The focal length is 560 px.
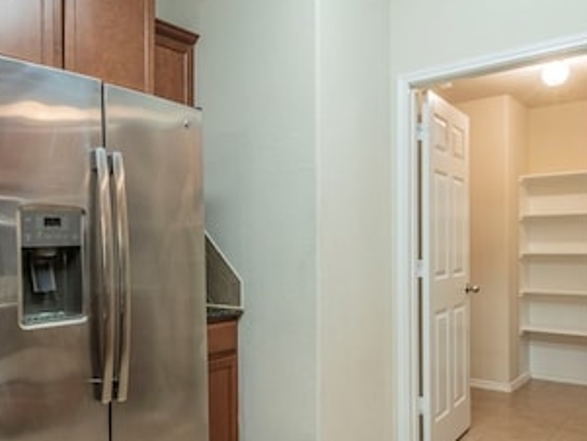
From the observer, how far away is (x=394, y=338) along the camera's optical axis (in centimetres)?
310

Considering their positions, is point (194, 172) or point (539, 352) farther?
point (539, 352)

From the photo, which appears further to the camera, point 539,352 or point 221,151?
point 539,352

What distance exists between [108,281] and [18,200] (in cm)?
40

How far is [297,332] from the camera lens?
8.54 feet

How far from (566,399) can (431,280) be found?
226cm

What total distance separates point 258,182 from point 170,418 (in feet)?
3.91

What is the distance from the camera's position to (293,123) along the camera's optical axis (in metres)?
2.64

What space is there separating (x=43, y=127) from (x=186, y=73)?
143cm

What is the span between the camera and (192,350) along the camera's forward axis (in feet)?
7.26

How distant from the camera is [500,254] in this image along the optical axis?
507 centimetres

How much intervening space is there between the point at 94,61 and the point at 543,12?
2032 millimetres

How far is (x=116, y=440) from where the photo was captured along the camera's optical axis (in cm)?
187

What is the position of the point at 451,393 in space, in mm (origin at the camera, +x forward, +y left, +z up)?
(3468, -935, -1049)

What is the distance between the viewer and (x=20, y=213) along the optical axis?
1619 mm

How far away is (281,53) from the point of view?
8.86ft

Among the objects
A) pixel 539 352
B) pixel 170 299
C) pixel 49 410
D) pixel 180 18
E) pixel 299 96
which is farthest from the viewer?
pixel 539 352

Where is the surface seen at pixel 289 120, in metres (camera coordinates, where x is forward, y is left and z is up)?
(2.66, 0.03, 0.46)

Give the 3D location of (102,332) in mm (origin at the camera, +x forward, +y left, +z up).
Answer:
(1810, 644, -377)

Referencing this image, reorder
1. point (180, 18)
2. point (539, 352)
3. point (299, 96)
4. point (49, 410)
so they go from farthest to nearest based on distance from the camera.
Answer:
1. point (539, 352)
2. point (180, 18)
3. point (299, 96)
4. point (49, 410)

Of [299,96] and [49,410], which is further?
[299,96]

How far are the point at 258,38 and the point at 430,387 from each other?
6.73 ft

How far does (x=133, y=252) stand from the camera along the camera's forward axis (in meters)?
1.98
